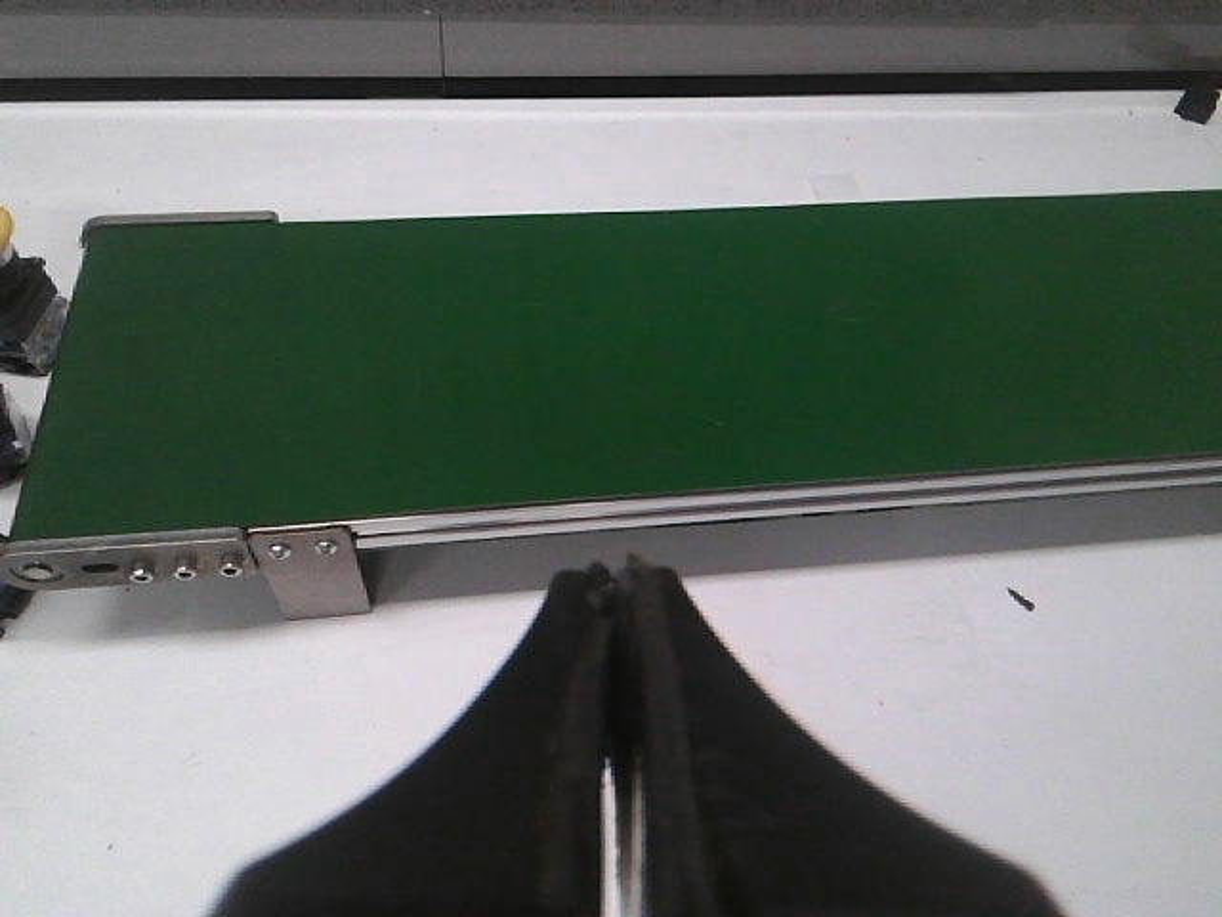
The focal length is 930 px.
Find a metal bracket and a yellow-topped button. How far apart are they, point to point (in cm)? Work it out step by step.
Metal bracket: pixel (308, 566), depth ≈ 33.9 cm
Yellow-topped button: pixel (16, 287), depth ≈ 40.4 cm
Difference across the image ≈ 18.2 cm
Depth difference = 40.4 − 33.9 = 6.5 cm
Distance = √(difference across the image² + depth difference²) = √(18.2² + 6.5²) = 19.3 cm
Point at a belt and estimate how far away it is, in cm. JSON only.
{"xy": [631, 352], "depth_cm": 37.7}
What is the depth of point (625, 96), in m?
0.585
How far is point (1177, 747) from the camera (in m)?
0.371
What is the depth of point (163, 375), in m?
0.353
